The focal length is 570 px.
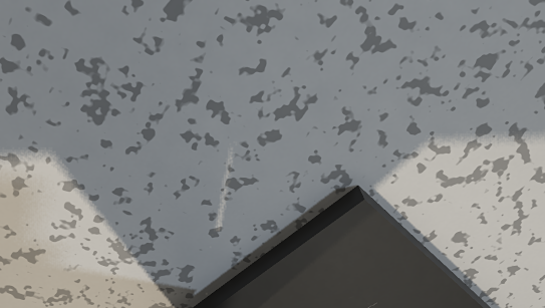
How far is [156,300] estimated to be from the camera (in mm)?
108

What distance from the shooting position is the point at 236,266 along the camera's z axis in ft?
0.347

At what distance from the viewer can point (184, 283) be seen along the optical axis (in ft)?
0.349

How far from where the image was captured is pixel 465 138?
97 millimetres

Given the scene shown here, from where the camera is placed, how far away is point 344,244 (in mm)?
101
